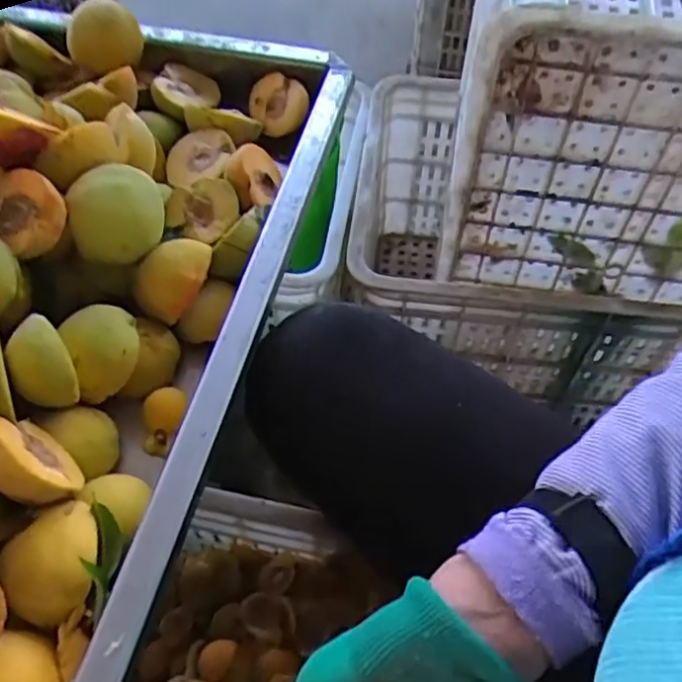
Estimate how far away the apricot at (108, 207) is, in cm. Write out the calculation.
Endpoints: (114, 163), (114, 265)
Actual span ≈ 6.8 cm
Span in pixels = 265 - 163 = 102 px
Focal length ≈ 670 px
Distance from the camera = focal length · actual span / span in pixels = 670 · 6.8 / 102 = 44.7 cm
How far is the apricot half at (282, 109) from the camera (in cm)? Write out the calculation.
Endpoints: (278, 71), (278, 138)
Actual span ≈ 5.6 cm
Span in pixels = 138 - 71 = 67 px
Distance from the camera = focal length · actual span / span in pixels = 670 · 5.6 / 67 = 56.0 cm
